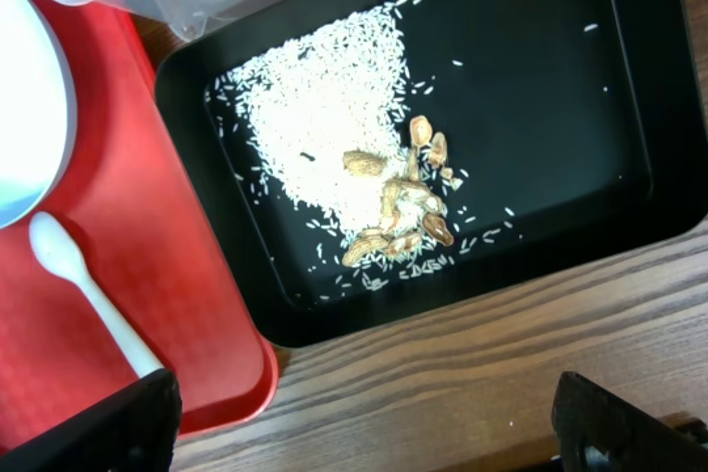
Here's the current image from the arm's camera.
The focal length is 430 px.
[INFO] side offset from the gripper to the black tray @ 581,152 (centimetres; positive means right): +12.9
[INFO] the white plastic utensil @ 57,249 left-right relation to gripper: left
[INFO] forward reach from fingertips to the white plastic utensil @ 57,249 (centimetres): 19.3
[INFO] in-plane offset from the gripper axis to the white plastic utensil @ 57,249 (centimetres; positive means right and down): -22.0, +6.2
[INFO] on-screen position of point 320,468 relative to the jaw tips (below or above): below
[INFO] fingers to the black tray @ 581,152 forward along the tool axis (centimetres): 18.2
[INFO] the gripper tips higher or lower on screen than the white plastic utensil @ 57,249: lower
